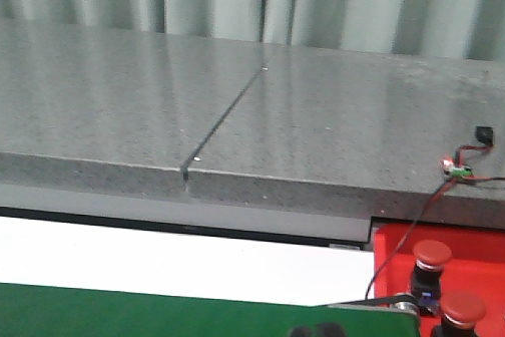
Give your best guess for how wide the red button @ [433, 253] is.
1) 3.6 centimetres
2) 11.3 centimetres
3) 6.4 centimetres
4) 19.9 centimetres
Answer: 1
